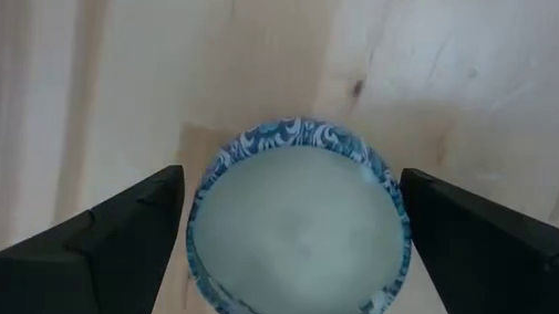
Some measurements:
[request] To get the tool pointing straight at the blue-patterned tealight tin seen at <279, 132>, which way do I go and by how much?
[reply] 0.2in to the left; 0.4in up
[request] Would the blue-patterned tealight tin seen at <279, 132> remain out ahead of the end effector after it moves 1in forward?
A. Yes
B. No
[reply] B. No
